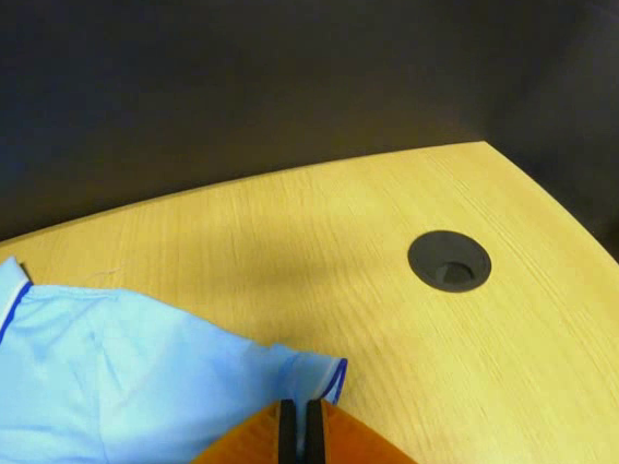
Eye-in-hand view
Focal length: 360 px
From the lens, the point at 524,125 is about 29.1 cm away.
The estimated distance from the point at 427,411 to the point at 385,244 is 11.8 cm.
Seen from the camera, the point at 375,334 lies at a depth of 16.6 cm.
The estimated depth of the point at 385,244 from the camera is 21.6 cm.
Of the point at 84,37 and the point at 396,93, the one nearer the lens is the point at 84,37.
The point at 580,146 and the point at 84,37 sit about 46.6 cm from each other.
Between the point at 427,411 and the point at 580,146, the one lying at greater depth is the point at 580,146.
